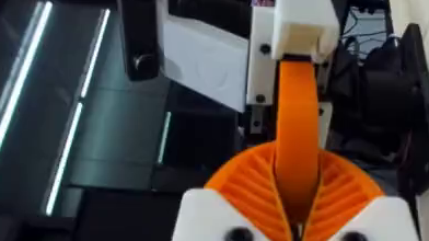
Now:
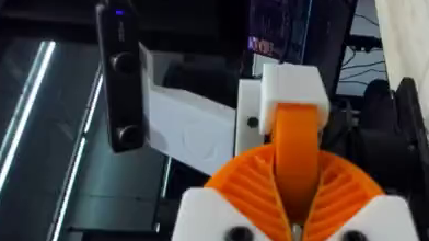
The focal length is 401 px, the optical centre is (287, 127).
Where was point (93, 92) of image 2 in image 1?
[90, 58]
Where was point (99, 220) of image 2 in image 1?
[97, 178]
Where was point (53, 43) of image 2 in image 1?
[49, 3]
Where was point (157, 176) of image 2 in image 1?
[154, 140]
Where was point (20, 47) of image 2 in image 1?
[16, 7]
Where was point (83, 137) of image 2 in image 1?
[80, 102]
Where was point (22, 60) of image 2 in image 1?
[18, 21]
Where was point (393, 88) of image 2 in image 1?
[398, 35]
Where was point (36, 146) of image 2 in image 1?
[34, 107]
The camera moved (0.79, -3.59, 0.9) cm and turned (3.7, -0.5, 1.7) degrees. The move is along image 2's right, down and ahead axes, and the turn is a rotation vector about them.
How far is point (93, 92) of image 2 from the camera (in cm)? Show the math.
Match in image 1: (90, 58)
Lens distortion: small
Corrected for the turn = (90, 58) rotated by (-3.7, 0.5, -1.7) degrees = (94, 90)
Parallax in y = 90 - 92 = -2 px, too small to triangulate
Depth by eye: about 282.2 cm
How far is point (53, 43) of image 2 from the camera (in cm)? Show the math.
Match in image 1: (49, 3)
Lens distortion: small
Corrected for the turn = (49, 3) rotated by (-3.7, 0.5, -1.7) degrees = (55, 38)
Parallax in y = 38 - 43 = -5 px, too small to triangulate
Depth by eye: about 291.6 cm
